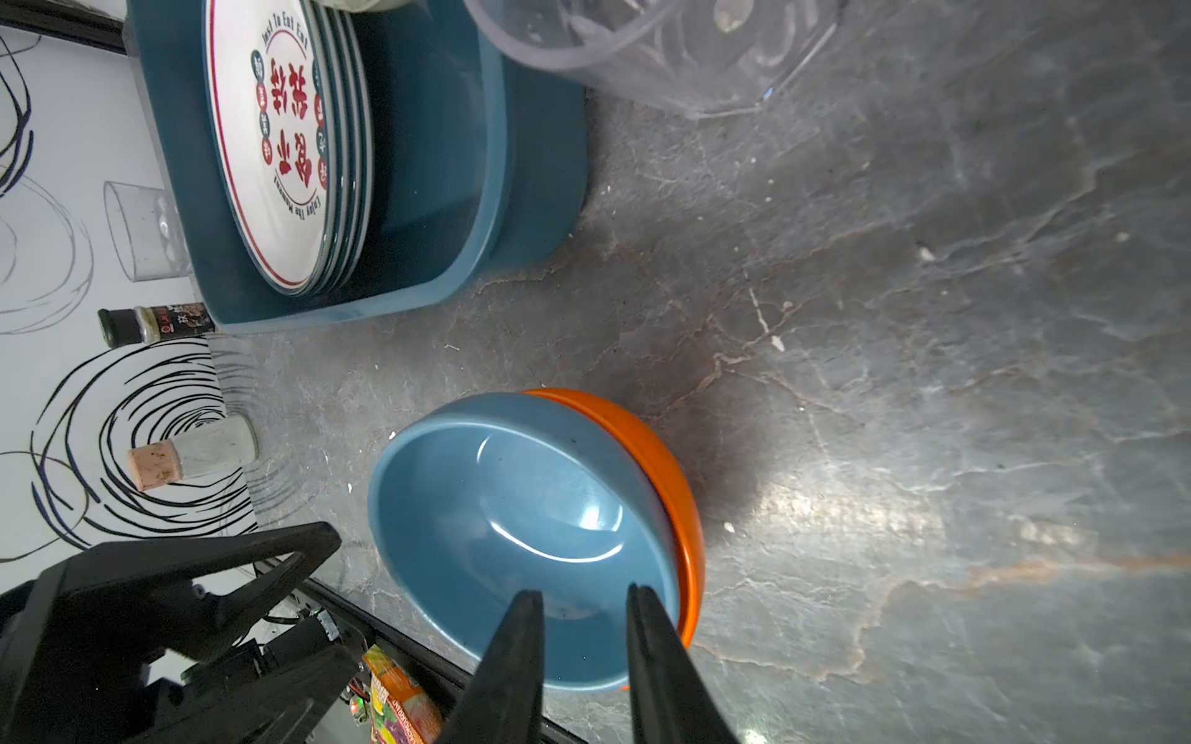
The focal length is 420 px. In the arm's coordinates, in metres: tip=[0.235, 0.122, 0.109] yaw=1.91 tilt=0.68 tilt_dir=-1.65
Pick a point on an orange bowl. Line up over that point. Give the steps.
Orange bowl: at (626, 427)
Spot straight below the gripper: (650, 528)
Offset right in the image ≈ -0.016 m
Offset up in the image ≈ 0.023 m
Image right, in the arm's axes = (cos(yaw), sin(yaw)) = (cos(1.91), sin(1.91)) = (-0.333, 0.943)
Image up, in the arm's axes = (-sin(yaw), cos(yaw)) = (-0.943, -0.333)
Move = offset right · image right + offset up · image up = -0.016 · (-0.333, 0.943) + 0.023 · (-0.943, -0.333) = (-0.016, -0.023) m
New position = tip + move = (0.235, 0.122) + (-0.016, -0.023) = (0.219, 0.099) m
Length of the move = √((-0.016)² + (-0.023)²) = 0.028 m
Lined up before the move (within 0.02 m)? 0.028 ≥ 0.02, so no
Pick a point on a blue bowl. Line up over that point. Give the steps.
Blue bowl: at (510, 500)
Spot straight below the gripper: (650, 528)
Offset right in the image ≈ -0.077 m
Offset up in the image ≈ -0.024 m (measured parallel to the ground, though from here the point appears above the landing spot)
Image right, in the arm's axes = (cos(yaw), sin(yaw)) = (cos(1.91), sin(1.91)) = (-0.333, 0.943)
Image up, in the arm's axes = (-sin(yaw), cos(yaw)) = (-0.943, -0.333)
Move = offset right · image right + offset up · image up = -0.077 · (-0.333, 0.943) + (-0.024) · (-0.943, -0.333) = (0.048, -0.065) m
New position = tip + move = (0.235, 0.122) + (0.048, -0.065) = (0.283, 0.057) m
Length of the move = √(0.048² + (-0.065)²) = 0.081 m
Lined up before the move (within 0.02 m)? 0.081 ≥ 0.02, so no
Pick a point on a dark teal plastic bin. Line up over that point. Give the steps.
Dark teal plastic bin: at (436, 94)
Spot straight below the gripper: (650, 528)
Offset right in the image ≈ -0.159 m
Offset up in the image ≈ 0.159 m
Image right, in the arm's axes = (cos(yaw), sin(yaw)) = (cos(1.91), sin(1.91)) = (-0.333, 0.943)
Image up, in the arm's axes = (-sin(yaw), cos(yaw)) = (-0.943, -0.333)
Move = offset right · image right + offset up · image up = -0.159 · (-0.333, 0.943) + 0.159 · (-0.943, -0.333) = (-0.097, -0.203) m
New position = tip + move = (0.235, 0.122) + (-0.097, -0.203) = (0.138, -0.081) m
Length of the move = √((-0.097)² + (-0.203)²) = 0.225 m
Lined up before the move (within 0.02 m)? 0.225 ≥ 0.02, so no
